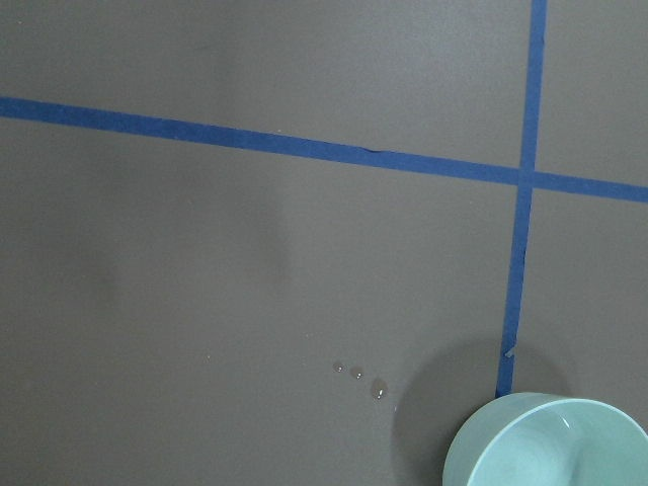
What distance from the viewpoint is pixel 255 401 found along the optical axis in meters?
0.26

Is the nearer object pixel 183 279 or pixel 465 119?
pixel 183 279

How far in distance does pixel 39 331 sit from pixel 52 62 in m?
0.14

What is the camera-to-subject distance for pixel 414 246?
268mm

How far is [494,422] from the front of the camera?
0.799ft

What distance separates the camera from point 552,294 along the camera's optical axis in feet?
0.93

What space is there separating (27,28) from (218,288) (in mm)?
159

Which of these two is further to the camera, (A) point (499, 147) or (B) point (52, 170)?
(A) point (499, 147)

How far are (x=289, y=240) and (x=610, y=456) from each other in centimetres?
22.1

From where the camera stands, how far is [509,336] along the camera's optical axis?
280 millimetres

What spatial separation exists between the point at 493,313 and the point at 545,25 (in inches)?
6.82

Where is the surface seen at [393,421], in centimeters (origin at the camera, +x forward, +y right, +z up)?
(26.9, 4.0, -10.1)

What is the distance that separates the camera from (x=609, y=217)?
0.29 meters

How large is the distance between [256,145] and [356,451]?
0.18 metres

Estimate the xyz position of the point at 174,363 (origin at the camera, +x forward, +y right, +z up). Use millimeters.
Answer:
(247, -78, -63)

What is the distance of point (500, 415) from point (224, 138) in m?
0.21

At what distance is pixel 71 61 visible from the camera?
9.23 inches

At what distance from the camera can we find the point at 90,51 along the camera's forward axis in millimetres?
236

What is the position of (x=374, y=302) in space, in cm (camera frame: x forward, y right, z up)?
(26.5, 2.8, -3.2)

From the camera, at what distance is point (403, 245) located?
267 millimetres

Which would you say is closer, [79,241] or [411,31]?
[79,241]
